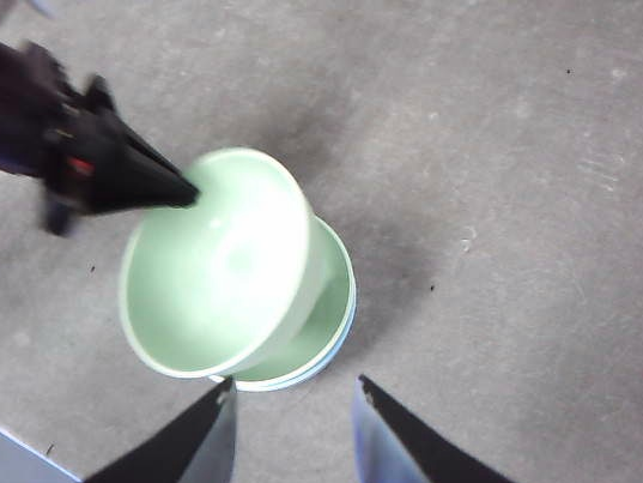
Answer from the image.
Compared with the fingertips, the resting green bowl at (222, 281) sits off to the side by 4.9 cm to the left.
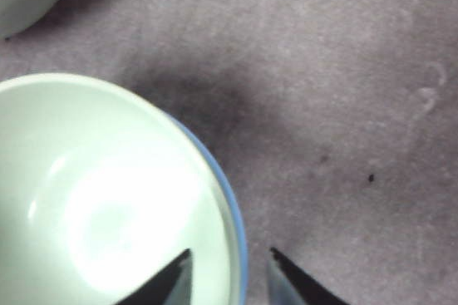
Compared with the fingertips, the bowl at (86, 187) sits off to the side by 7.6 cm to the left.
